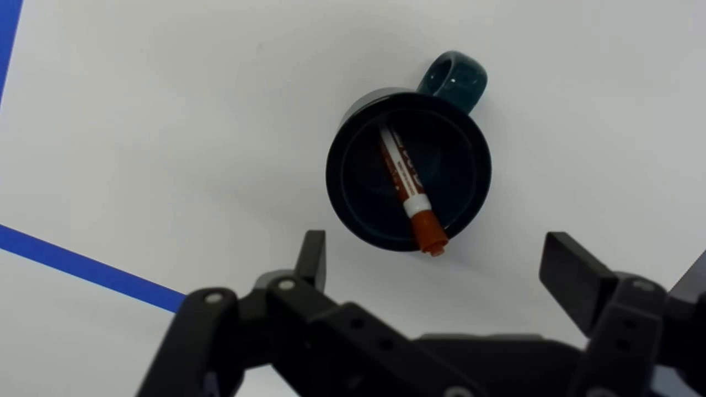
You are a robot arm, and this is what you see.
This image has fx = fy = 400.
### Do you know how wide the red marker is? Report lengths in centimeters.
1.7 cm

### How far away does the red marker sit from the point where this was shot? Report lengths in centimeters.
26.9 cm

